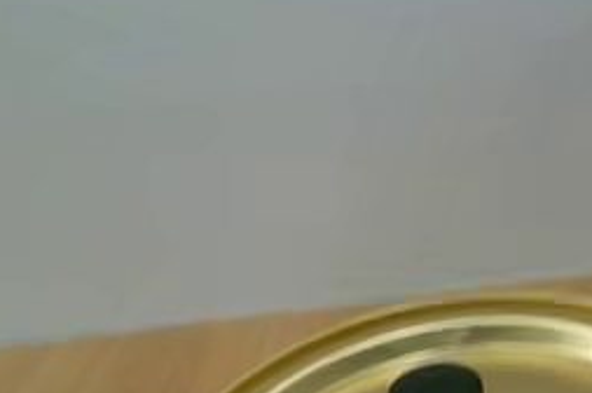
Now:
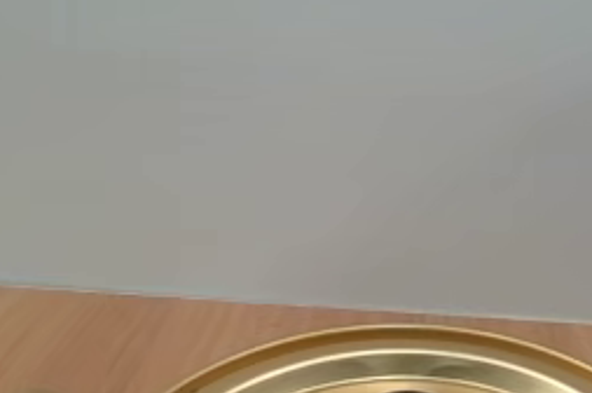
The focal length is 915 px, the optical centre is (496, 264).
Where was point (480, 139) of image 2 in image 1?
[477, 105]
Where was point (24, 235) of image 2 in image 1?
[59, 286]
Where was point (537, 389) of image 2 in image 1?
[562, 338]
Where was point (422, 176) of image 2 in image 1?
[427, 154]
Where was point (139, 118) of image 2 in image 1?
[142, 151]
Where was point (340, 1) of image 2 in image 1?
out of view
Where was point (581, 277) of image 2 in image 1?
out of view
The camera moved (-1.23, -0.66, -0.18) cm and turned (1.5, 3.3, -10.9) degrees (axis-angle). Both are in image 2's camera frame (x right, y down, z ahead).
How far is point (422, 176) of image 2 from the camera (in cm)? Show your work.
In image 1: (427, 154)
Lens distortion: small
Corrected for the turn = (427, 154) rotated by (-1.5, -3.3, 10.9) degrees = (394, 161)
Shift in x = 394 − 422 = -28 px
Pixels from centre = 394 − 496 = -102 px
Depth = (focal length × move right − pixels from centre × move ahead) / shift = (915 × (-1.23) − (-102) × (-0.18)) / (-28) = (-1125.45 − 18.36) / (-28) = -1143.81 / (-28) = 40.9 cm
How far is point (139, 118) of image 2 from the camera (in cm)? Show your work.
In image 1: (142, 151)
Lens distortion: small
Corrected for the turn = (142, 151) rotated by (-1.5, -3.3, 10.9) degrees = (108, 102)
Shift in x = 108 − 139 = -31 px
Pixels from centre = 108 − 496 = -388 px
Depth = (focal length × move right − pixels from centre × move ahead) / shift = (915 × (-1.23) − (-388) × (-0.18)) / (-31) = (-1125.45 − 69.84) / (-31) = -1195.29 / (-31) = 38.6 cm
